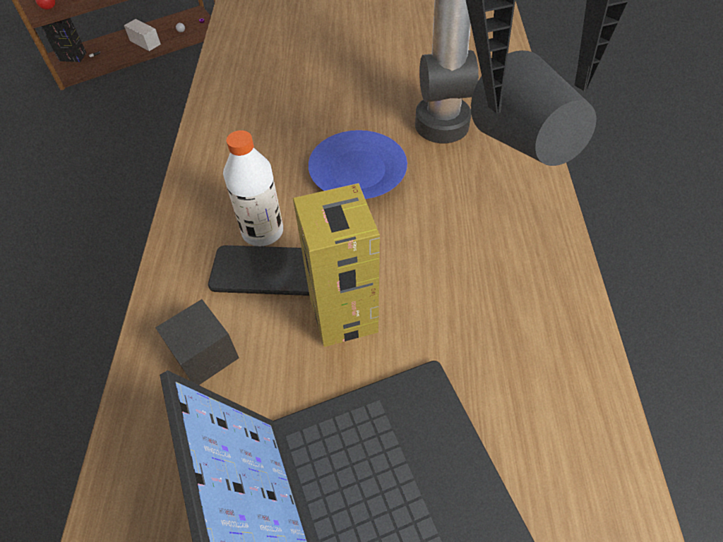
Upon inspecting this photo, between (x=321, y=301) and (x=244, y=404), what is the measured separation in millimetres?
158

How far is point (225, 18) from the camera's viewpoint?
1.118 meters

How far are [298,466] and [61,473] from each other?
100.7 cm

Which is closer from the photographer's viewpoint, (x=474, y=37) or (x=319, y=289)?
(x=474, y=37)

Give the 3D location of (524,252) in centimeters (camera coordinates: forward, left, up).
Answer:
(76.0, -22.5, 2.6)

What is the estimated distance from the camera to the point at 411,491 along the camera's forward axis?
567mm

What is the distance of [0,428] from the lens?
1377mm

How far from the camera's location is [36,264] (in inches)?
65.94

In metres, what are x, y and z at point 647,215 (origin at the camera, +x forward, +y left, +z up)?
(1.743, -0.904, 0.175)

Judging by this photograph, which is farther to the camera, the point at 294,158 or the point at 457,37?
the point at 294,158

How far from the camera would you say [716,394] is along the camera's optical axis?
1.395 meters

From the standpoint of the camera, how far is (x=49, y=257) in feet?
5.538

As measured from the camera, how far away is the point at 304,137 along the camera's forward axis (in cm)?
90.5

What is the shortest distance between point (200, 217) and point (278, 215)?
0.433ft

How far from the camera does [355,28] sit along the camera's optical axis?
108.9 centimetres

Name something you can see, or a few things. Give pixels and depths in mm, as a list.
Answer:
- cube (198, 342): 618 mm
- phone (258, 270): 739 mm

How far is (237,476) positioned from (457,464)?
236 millimetres

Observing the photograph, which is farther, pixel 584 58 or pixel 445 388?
pixel 445 388
